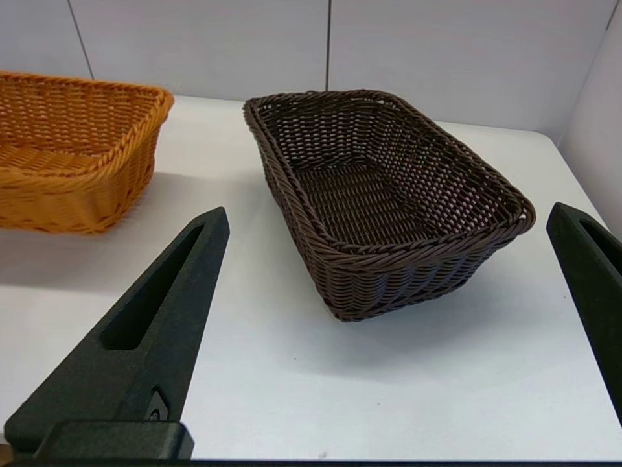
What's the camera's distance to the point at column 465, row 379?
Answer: 0.30 m.
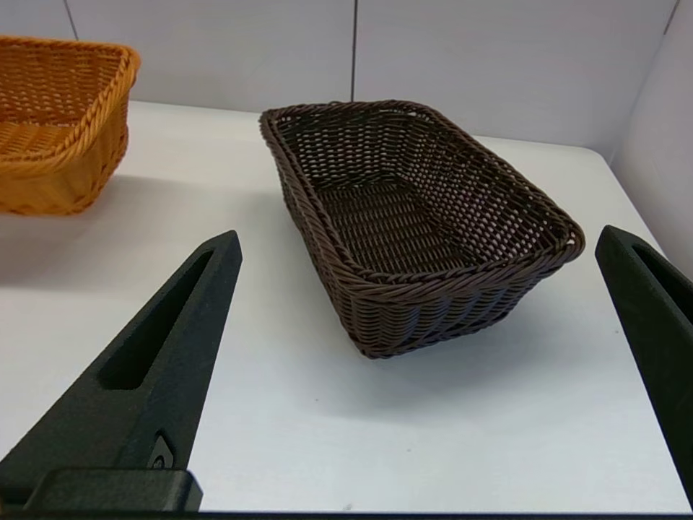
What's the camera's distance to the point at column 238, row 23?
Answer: 0.61 m.
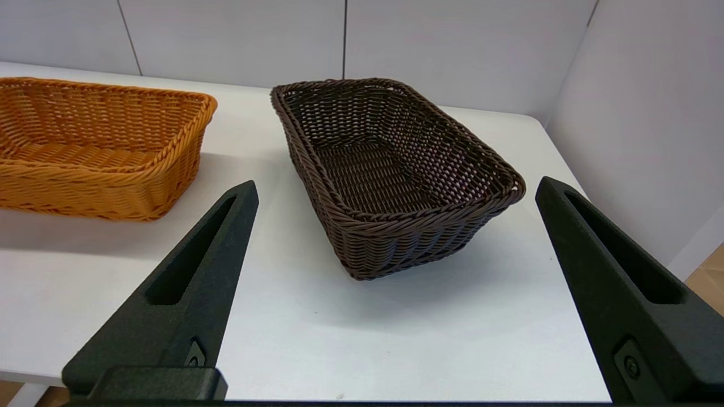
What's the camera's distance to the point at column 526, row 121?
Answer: 0.64 m.
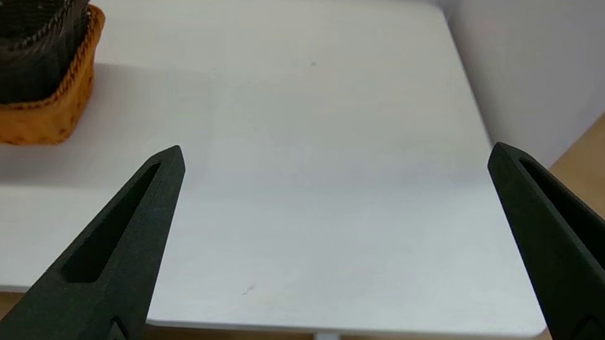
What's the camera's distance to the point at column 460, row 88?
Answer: 0.59 m.
